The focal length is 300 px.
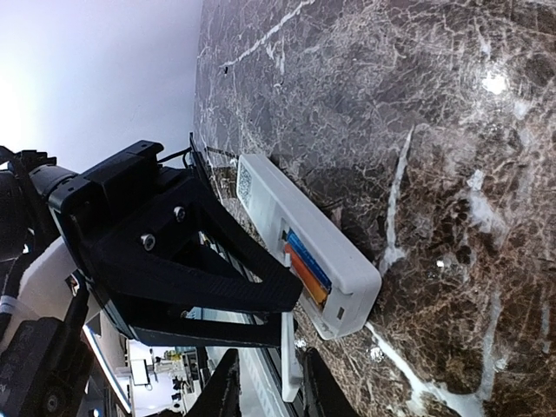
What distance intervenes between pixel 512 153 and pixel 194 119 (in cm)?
63.9

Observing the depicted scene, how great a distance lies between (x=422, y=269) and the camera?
9.3cm

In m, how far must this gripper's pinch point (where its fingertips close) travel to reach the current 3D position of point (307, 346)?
0.10

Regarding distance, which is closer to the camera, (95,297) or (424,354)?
(424,354)

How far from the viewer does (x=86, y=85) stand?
21.97 inches

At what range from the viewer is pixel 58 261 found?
111mm

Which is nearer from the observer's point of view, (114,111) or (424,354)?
(424,354)

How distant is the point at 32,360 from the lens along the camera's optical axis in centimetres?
7.3

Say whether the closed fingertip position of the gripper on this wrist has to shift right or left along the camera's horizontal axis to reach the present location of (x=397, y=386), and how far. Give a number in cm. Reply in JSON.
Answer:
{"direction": "right", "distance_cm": 5.3}

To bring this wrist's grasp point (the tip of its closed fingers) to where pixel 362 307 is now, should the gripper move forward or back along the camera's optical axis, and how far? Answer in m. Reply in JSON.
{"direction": "forward", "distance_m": 0.018}

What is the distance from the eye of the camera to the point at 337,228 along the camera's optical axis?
0.14m

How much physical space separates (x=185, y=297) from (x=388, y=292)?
0.259ft

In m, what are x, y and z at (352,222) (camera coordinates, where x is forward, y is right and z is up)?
(0.132, 0.038, -0.006)

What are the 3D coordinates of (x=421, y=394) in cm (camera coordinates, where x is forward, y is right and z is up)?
(8.9, 5.8, -7.1)

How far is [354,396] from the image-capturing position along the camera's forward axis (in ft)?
0.43

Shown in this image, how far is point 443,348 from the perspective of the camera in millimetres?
82

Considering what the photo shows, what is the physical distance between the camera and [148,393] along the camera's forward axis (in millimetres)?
2794

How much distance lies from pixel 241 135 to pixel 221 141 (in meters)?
0.10

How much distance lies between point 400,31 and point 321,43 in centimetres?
6.0

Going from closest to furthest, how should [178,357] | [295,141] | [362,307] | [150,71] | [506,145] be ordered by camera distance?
[506,145], [362,307], [295,141], [150,71], [178,357]

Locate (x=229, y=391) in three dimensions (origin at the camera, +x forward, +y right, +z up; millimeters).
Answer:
(69, -11, -49)

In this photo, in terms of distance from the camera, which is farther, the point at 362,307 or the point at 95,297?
the point at 95,297

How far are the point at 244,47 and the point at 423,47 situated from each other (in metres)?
0.23

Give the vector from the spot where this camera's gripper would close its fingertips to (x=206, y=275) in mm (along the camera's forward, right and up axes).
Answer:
(10, -23, 28)

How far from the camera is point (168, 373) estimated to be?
2.93 metres

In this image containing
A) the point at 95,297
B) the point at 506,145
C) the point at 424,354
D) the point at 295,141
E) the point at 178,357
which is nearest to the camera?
the point at 506,145

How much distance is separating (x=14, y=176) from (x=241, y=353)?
308 millimetres
